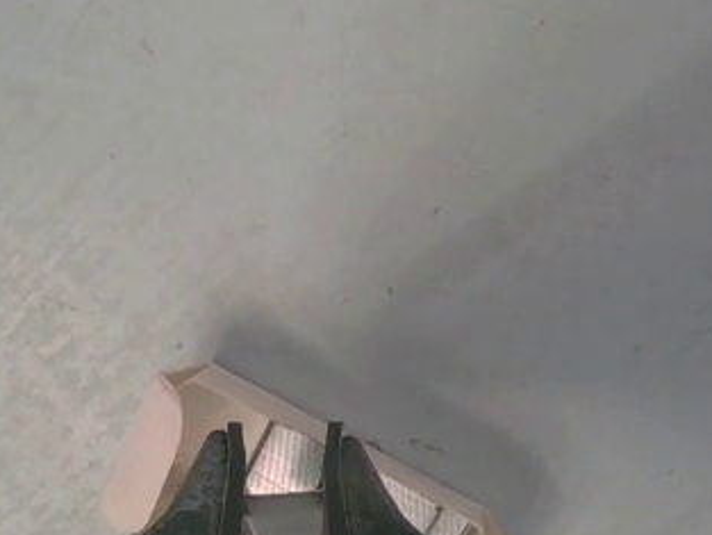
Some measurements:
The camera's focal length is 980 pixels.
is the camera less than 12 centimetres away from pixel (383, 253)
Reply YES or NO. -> NO
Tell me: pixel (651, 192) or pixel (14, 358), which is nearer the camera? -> pixel (651, 192)
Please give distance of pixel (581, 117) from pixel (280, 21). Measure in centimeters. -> 4.8 centimetres
